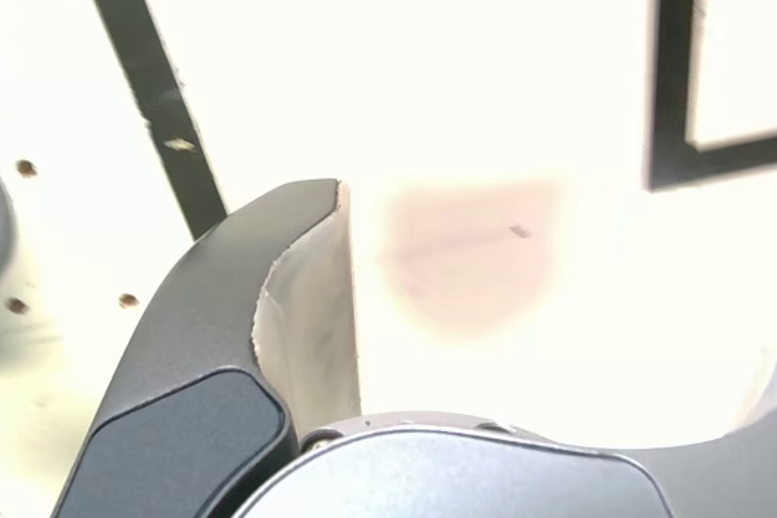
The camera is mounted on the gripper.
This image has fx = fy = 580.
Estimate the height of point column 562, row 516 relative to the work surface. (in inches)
Roughly 7 inches
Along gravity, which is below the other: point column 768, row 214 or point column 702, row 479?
Point column 768, row 214
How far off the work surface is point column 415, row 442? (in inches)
Roughly 7 inches
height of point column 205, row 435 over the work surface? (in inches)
Roughly 7 inches
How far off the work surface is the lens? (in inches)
Roughly 8 inches
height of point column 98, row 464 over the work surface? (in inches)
Roughly 7 inches
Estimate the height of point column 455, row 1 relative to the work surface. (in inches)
Roughly 0 inches
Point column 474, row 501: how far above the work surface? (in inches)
Roughly 7 inches
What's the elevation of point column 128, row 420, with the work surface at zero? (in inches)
Roughly 7 inches
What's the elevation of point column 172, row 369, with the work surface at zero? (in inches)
Roughly 6 inches
